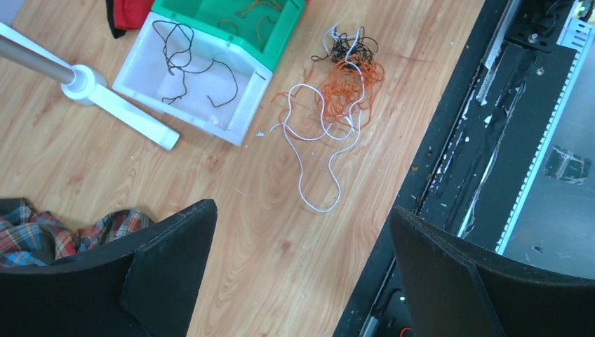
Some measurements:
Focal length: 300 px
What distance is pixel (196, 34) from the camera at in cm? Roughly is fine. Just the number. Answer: 41
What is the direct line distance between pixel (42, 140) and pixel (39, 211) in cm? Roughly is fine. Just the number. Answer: 12
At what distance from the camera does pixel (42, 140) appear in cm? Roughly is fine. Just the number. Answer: 49
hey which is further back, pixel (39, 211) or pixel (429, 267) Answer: pixel (39, 211)
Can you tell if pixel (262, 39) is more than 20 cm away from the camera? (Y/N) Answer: Y
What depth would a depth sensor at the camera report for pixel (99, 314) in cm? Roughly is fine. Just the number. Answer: 7
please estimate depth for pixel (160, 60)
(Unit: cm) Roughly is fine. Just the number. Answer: 45
